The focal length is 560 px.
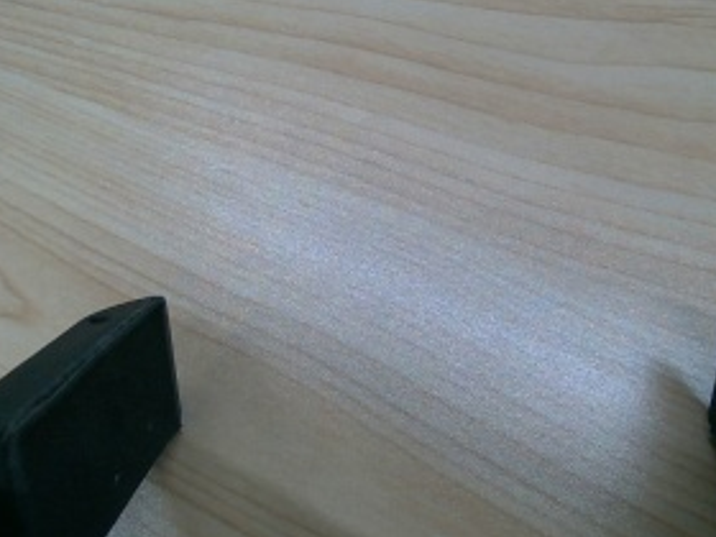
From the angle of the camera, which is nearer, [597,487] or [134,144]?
[597,487]

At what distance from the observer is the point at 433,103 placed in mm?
130

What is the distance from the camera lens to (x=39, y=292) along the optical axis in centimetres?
11.2

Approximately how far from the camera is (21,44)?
0.480ft

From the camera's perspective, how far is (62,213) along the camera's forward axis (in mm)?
121

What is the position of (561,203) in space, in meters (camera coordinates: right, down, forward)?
(0.043, -0.014, 0.115)

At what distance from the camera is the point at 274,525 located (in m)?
0.090

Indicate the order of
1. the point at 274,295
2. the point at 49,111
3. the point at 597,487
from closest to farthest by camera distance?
1. the point at 597,487
2. the point at 274,295
3. the point at 49,111

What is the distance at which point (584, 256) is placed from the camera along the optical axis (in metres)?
0.109

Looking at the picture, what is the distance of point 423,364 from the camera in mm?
101

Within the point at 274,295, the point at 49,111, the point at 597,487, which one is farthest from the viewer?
the point at 49,111

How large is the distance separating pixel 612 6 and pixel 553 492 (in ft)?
0.406

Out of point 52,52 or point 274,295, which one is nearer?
point 274,295

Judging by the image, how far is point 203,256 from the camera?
0.373ft

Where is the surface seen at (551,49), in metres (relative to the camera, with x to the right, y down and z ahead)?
(0.048, -0.054, 0.136)

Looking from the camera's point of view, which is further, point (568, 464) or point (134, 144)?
point (134, 144)

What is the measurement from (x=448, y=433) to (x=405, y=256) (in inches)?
1.40

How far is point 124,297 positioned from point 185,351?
0.018m

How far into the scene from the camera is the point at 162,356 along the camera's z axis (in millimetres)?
81

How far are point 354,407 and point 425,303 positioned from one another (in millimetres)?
24

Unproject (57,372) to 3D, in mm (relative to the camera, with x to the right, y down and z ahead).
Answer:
(-33, 12, 63)

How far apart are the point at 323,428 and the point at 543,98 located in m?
0.090
